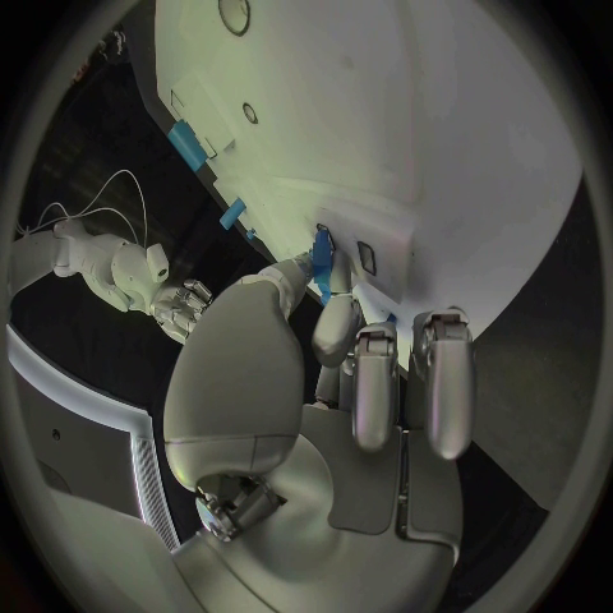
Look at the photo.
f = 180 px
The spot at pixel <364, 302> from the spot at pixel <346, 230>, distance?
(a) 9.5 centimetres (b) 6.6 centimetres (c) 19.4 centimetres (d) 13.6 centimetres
(a) 9.5 centimetres
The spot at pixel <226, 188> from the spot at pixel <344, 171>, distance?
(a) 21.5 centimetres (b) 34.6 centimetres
(a) 21.5 centimetres
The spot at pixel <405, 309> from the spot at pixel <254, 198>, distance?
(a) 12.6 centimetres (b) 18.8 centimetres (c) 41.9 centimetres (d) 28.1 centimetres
(b) 18.8 centimetres
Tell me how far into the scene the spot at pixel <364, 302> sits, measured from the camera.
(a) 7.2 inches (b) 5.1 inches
(a) 7.2 inches
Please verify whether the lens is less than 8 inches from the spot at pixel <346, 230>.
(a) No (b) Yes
(b) Yes
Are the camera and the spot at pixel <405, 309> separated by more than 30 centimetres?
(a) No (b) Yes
(a) No
